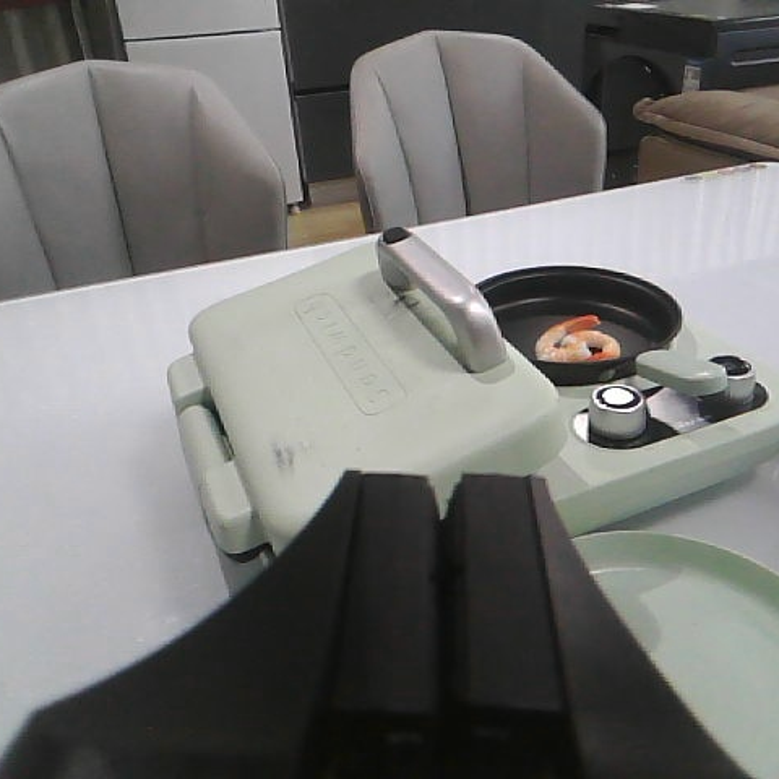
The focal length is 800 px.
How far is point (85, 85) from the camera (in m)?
1.242
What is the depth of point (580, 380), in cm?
53.0
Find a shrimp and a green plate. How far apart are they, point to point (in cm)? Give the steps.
Shrimp: at (568, 341), depth ~ 57.2 cm
Green plate: at (763, 666), depth ~ 39.5 cm
Difference across the image ~ 17.5 cm
Depth difference = 57.2 - 39.5 = 17.7 cm
Straight-line distance = sqrt(difference across the image**2 + depth difference**2) = sqrt(17.5**2 + 17.7**2) = 24.9 cm
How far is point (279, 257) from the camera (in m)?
0.923
